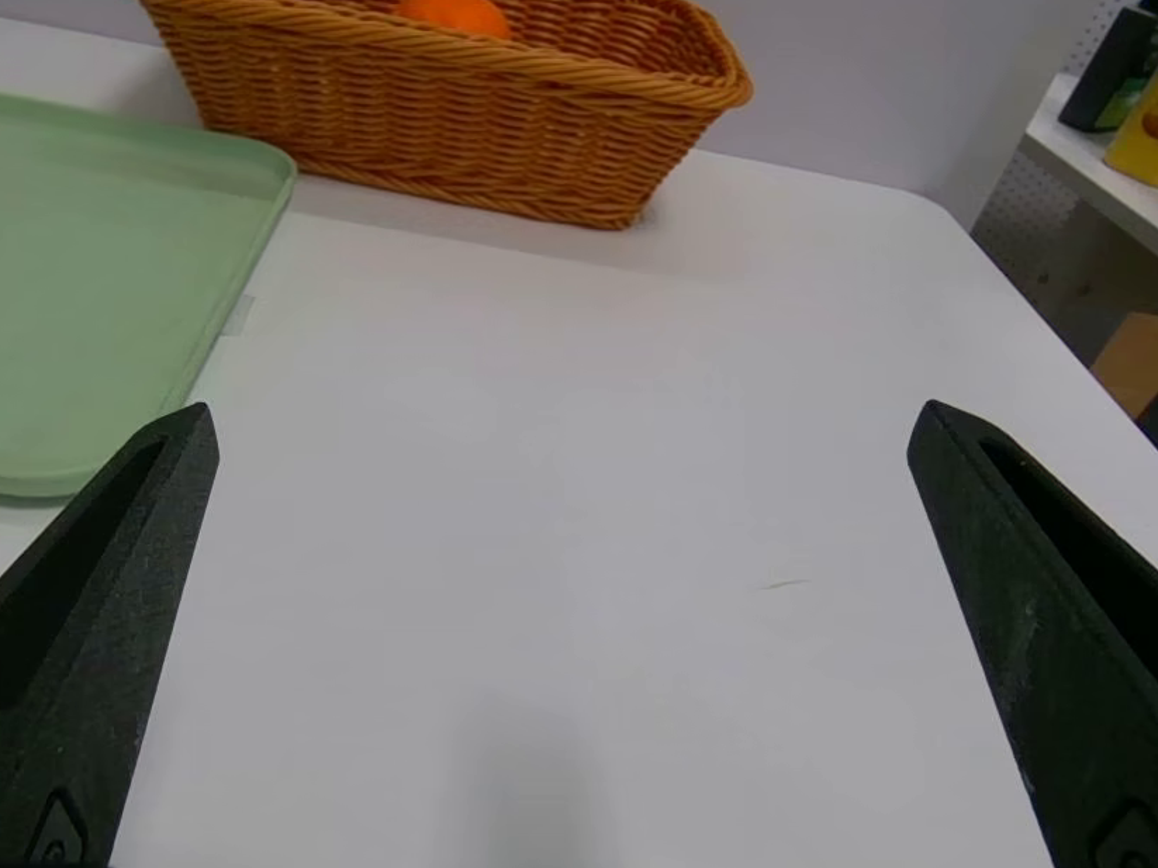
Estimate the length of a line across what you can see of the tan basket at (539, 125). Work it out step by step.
Actual size ≈ 25.2 cm
Edges: (152, 17), (709, 125)
Apparent size = √((709 − 152)² + (125 − 17)²) = 567 px
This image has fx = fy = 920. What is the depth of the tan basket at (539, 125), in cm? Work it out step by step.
Distance = focal length × actual size ÷ apparent size = 920 × 25.2 ÷ 567 = 40.9 cm
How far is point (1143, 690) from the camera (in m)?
0.074
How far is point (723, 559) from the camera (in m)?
0.293
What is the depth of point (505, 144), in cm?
43.7
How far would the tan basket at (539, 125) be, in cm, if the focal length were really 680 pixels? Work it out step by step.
Distance = focal length × actual size ÷ apparent size = 680 × 25.2 ÷ 567 = 30.2 cm
